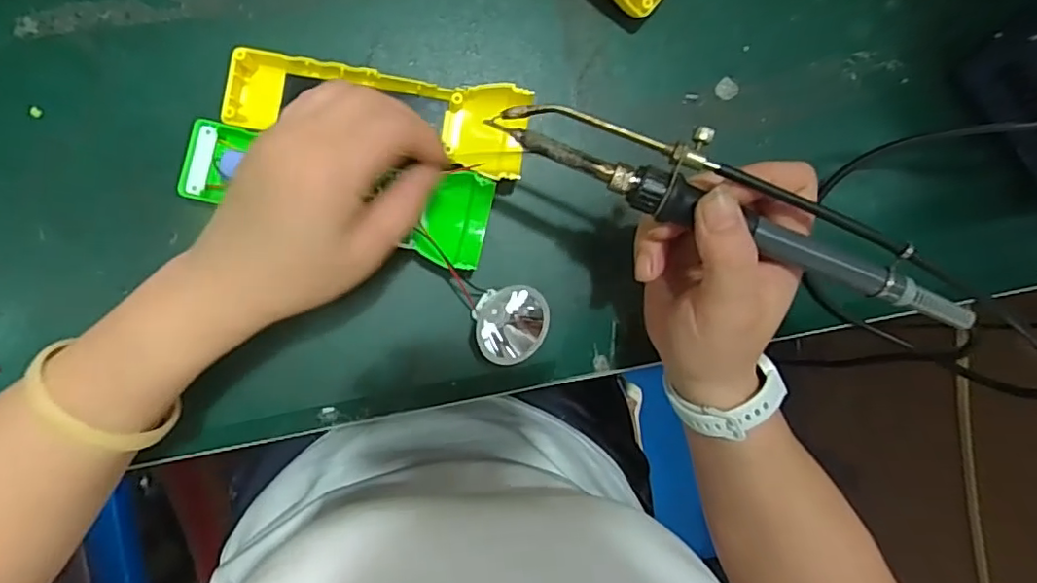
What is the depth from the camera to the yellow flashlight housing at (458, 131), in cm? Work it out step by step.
Edges: (222, 102), (521, 149)
True span parallel to the image plane ≈ 16.9 cm
Apparent span = √((521 − 222)² + (149 − 102)²) = 303 px
Focal length ≈ 580 px
Depth = focal length × true span / apparent span = 580 × 16.9 / 303 = 32.3 cm
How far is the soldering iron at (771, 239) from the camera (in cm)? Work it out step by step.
Edges: (507, 110), (965, 329)
True span parallel to the image plane ≈ 21.9 cm
Apparent span = √((965 − 507)² + (329 − 110)²) = 508 px
Depth = focal length × true span / apparent span = 580 × 21.9 / 508 = 25.0 cm
